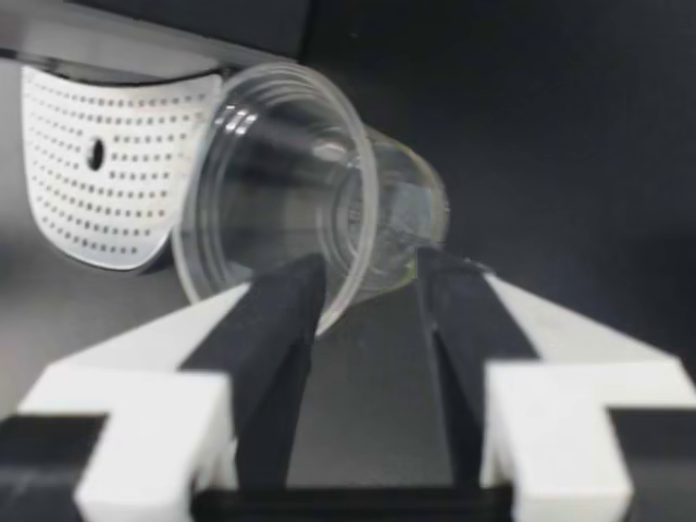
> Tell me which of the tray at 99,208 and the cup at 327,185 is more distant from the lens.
The tray.
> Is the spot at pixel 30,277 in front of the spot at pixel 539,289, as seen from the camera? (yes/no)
No.
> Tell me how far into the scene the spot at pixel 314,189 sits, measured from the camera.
26.5 centimeters.
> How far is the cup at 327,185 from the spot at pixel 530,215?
7.8 centimeters.
